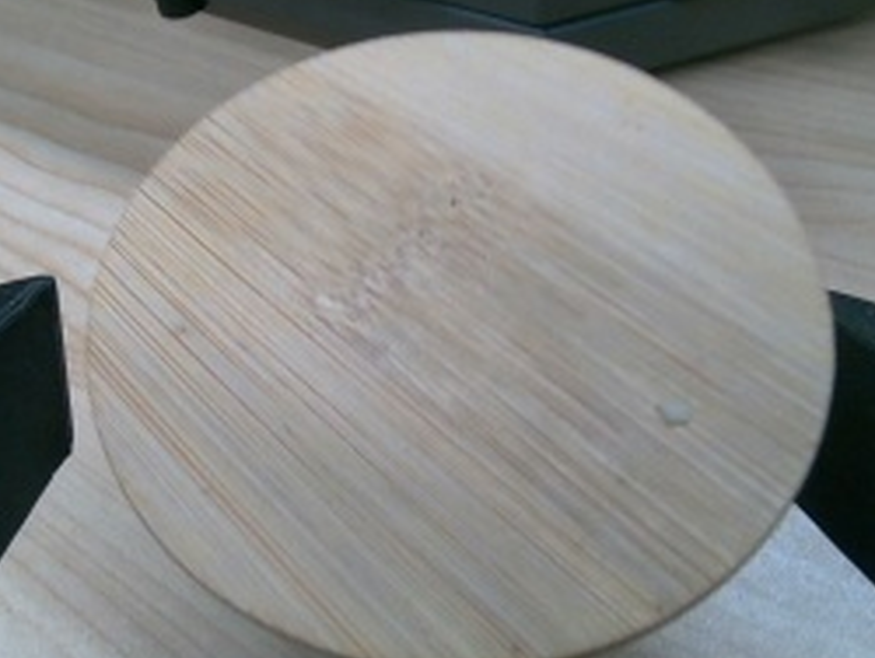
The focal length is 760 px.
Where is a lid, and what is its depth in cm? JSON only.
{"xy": [460, 344], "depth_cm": 6.7}
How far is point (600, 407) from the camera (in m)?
0.062
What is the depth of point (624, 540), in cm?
5.7
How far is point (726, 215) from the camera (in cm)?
7.1
